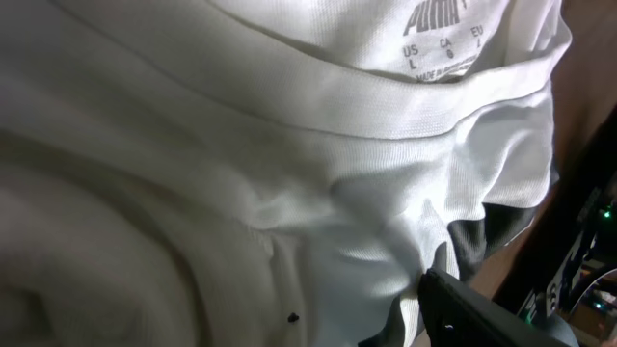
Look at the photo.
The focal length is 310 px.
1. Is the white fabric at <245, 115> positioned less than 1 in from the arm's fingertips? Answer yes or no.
no
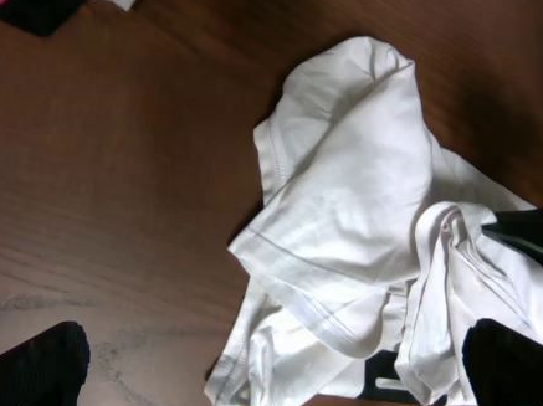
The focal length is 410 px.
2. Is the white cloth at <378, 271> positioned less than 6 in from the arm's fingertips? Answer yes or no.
no
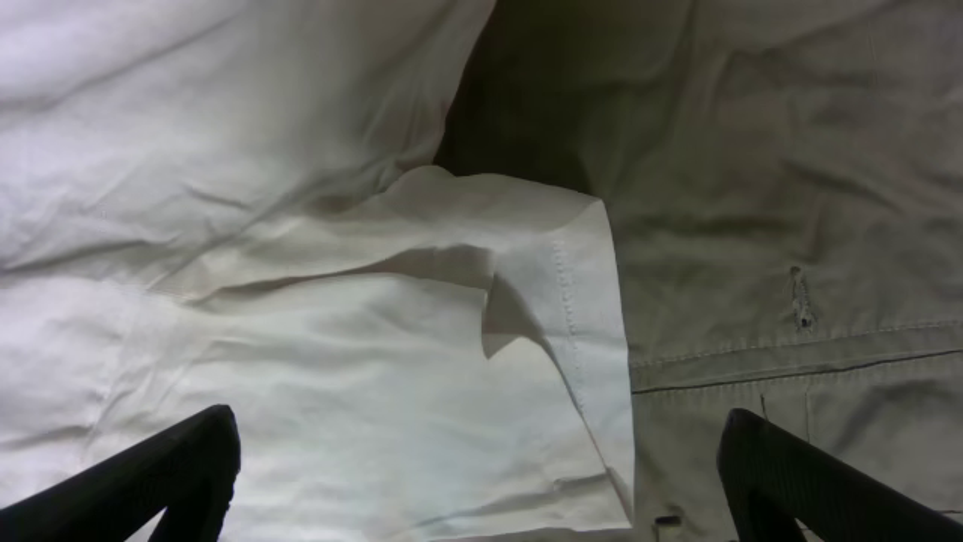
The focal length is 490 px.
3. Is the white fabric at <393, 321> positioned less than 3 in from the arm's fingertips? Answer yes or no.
no
